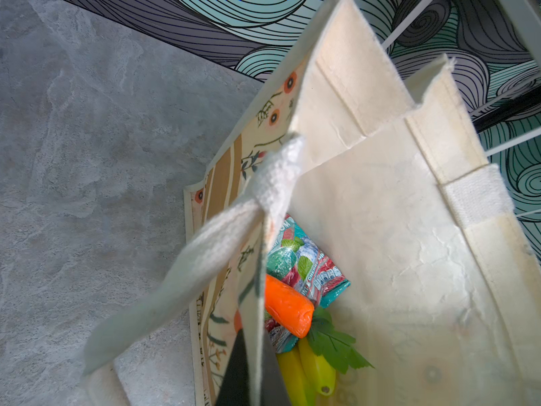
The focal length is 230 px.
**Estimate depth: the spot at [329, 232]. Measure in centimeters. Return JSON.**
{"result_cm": 29.1}

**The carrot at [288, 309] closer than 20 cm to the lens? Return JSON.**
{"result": false}

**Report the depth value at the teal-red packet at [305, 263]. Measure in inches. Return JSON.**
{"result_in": 11.1}

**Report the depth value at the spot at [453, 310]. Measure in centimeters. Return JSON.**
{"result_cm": 22.6}

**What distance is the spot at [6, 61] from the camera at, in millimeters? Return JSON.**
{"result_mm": 286}

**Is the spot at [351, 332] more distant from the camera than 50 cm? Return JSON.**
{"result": false}

